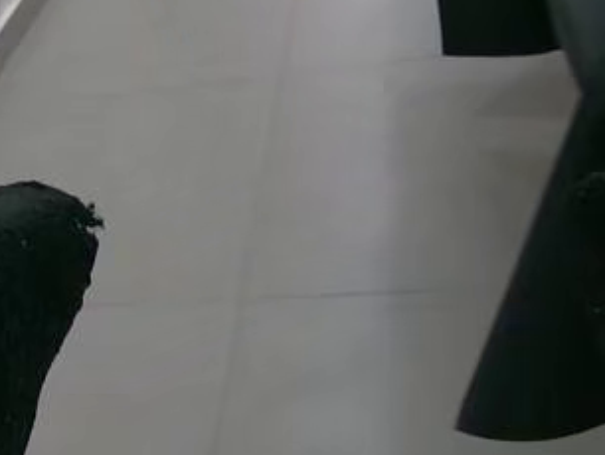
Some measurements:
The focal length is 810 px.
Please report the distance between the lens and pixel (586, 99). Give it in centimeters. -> Somewhere near 25.9 centimeters.
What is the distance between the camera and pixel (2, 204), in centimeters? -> The camera is 8.9 centimeters from pixel (2, 204).
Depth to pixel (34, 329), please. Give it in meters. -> About 0.086 meters.
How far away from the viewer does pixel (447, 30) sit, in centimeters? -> I'd say 114.4 centimeters.
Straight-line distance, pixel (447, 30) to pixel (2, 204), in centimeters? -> Approximately 111.8 centimeters.
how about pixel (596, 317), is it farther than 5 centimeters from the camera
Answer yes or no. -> yes
